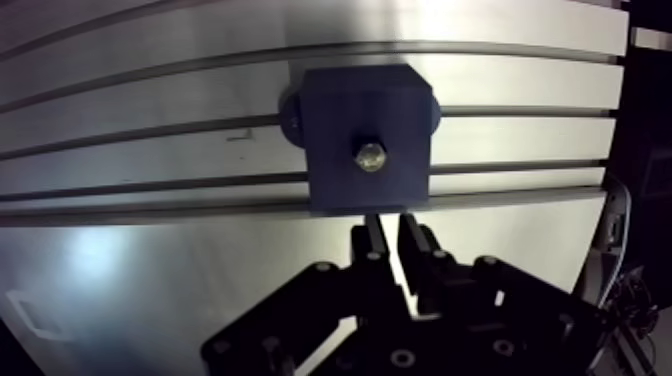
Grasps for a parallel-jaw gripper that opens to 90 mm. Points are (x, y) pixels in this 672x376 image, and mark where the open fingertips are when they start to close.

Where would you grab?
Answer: [[294, 141], [435, 133]]

